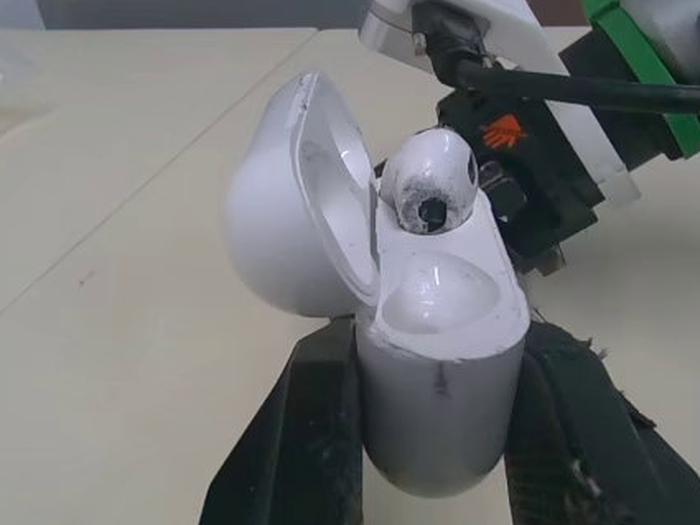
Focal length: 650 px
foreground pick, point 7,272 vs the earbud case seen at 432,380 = the earbud case seen at 432,380
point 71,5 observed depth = 832mm
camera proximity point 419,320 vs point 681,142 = point 419,320
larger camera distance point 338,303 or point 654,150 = point 654,150
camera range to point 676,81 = 186mm
